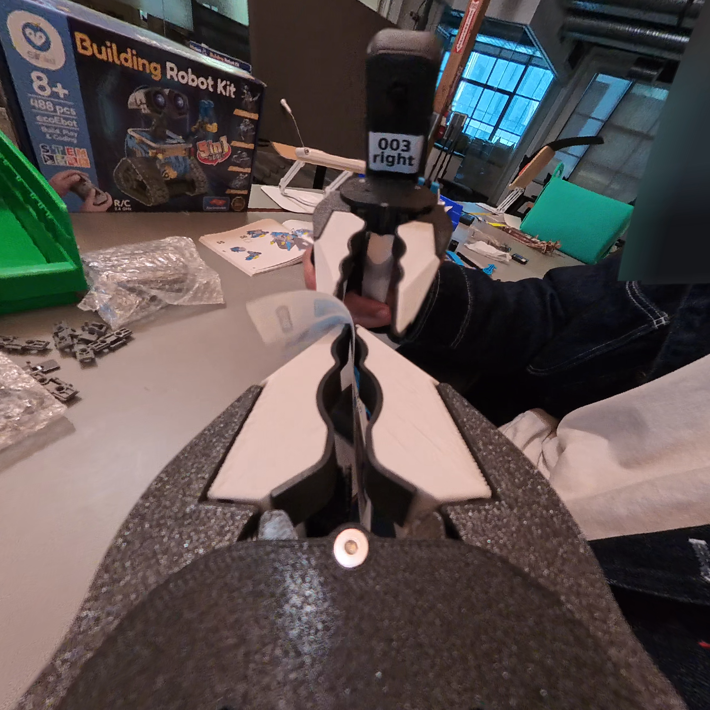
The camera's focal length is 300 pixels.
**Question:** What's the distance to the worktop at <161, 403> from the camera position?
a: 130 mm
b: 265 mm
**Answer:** b

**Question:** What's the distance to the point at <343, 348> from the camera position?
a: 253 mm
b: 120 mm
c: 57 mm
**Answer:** b

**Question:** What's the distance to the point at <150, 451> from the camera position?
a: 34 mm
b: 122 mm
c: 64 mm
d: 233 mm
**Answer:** d

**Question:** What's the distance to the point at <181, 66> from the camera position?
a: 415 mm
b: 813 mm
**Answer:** a

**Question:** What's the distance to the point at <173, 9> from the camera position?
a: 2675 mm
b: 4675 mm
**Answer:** a

